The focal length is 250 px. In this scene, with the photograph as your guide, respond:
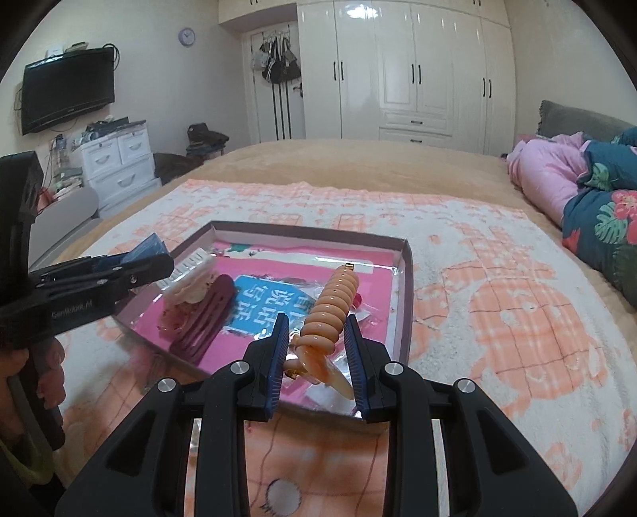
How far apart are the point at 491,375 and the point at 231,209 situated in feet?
1.712

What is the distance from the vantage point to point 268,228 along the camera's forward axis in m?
0.349

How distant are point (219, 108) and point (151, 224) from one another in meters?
2.653

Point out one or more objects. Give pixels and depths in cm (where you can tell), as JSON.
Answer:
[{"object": "small round disc", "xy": [282, 495]}, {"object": "orange ribbed hair clip", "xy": [330, 310], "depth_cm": 12.2}, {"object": "blue card", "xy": [262, 306], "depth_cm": 25.9}]

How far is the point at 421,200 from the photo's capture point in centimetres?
50.1

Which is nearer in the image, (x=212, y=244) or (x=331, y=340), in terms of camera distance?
(x=331, y=340)

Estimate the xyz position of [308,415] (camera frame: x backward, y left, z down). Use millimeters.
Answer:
(-144, 5, 106)

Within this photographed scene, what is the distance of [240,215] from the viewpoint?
46.3 centimetres

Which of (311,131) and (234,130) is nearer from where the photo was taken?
(311,131)

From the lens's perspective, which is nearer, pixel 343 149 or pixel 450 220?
pixel 450 220

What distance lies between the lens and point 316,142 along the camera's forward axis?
4.441ft

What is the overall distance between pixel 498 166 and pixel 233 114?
9.691 feet

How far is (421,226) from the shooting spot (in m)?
0.388

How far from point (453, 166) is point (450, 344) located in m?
0.952

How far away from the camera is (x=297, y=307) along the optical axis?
0.835 feet

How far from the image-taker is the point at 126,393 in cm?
15.6

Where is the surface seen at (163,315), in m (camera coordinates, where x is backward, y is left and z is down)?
(-0.223, 0.166, 0.059)

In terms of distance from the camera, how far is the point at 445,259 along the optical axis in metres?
0.307
